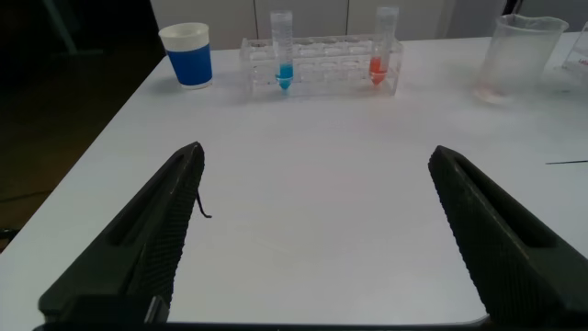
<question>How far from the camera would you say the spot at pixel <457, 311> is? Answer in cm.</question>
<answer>21.4 cm</answer>
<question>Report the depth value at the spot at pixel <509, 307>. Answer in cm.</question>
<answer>7.4 cm</answer>
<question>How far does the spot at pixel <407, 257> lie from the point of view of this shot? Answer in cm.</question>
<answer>24.9 cm</answer>
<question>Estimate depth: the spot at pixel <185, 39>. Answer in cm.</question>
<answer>44.7 cm</answer>
